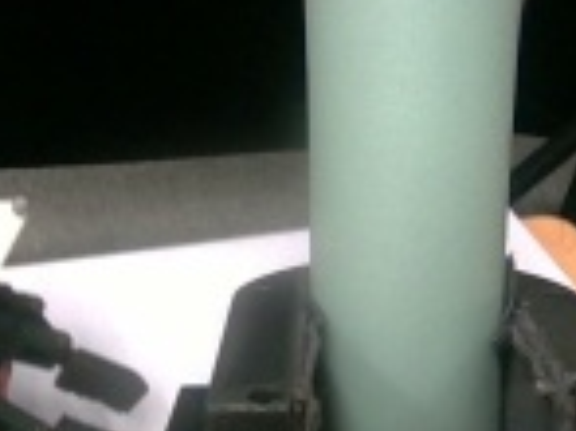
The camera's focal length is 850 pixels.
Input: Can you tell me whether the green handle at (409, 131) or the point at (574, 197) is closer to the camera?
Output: green handle at (409, 131)
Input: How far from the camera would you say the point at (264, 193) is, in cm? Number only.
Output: 149.5
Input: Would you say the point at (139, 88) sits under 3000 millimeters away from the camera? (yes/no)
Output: Yes.
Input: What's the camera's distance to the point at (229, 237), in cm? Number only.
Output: 141.0
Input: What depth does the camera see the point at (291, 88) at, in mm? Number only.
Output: 1515
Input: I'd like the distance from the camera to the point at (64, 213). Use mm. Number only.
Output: 1402
